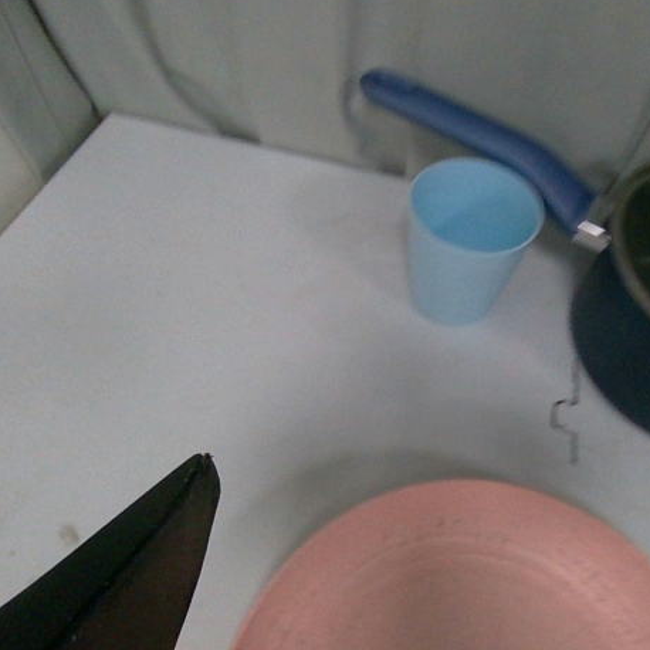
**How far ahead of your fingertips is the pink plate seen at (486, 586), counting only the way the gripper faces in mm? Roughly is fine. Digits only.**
106

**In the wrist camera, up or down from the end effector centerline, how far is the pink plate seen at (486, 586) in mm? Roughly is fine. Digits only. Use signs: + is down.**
+180

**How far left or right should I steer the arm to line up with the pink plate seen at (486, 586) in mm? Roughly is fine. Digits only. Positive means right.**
+43

